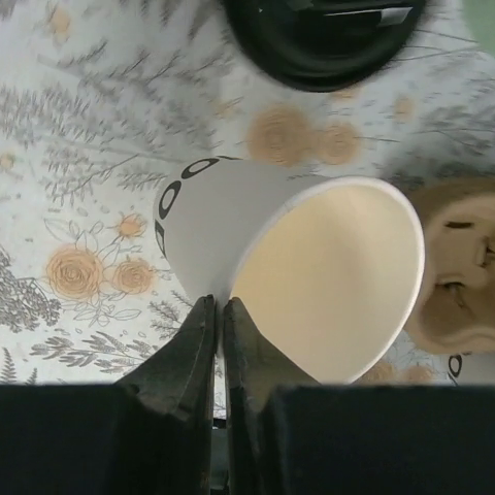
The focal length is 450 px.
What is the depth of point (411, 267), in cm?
17.0
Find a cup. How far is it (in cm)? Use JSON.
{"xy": [290, 239], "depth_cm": 20.5}
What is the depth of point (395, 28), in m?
0.17
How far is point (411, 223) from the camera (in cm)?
15.8
